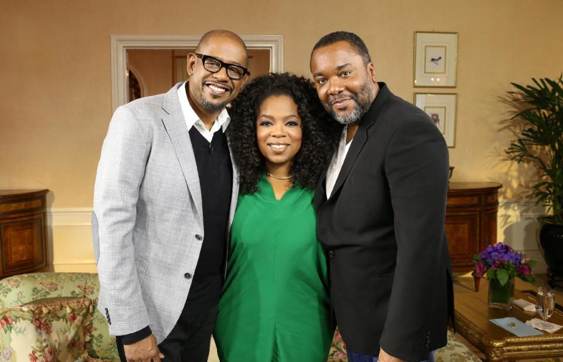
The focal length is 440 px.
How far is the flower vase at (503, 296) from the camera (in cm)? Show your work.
Opposite edges: (497, 279), (497, 308)
True span: about 19.2 cm
Span in the image = 308 - 279 = 29 px
Depth = focal length * true span / span in the image = 440 * 19.2 / 29 = 291.3 cm
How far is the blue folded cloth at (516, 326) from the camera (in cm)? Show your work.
Opposite edges: (489, 320), (543, 334)
True span: about 32.4 cm
Span in the image = sqrt((543 - 489)^2 + (334 - 320)^2) = 56 px
Depth = focal length * true span / span in the image = 440 * 32.4 / 56 = 254.6 cm
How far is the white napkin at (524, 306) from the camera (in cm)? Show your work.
Opposite edges: (513, 300), (536, 310)
True span: about 16.3 cm
Span in the image = sqrt((536 - 513)^2 + (310 - 300)^2) = 25 px
Depth = focal length * true span / span in the image = 440 * 16.3 / 25 = 286.9 cm
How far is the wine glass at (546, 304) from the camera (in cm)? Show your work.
Opposite edges: (546, 286), (544, 327)
True span: about 24.6 cm
Span in the image = sqrt((546 - 544)^2 + (327 - 286)^2) = 41 px
Depth = focal length * true span / span in the image = 440 * 24.6 / 41 = 264.0 cm
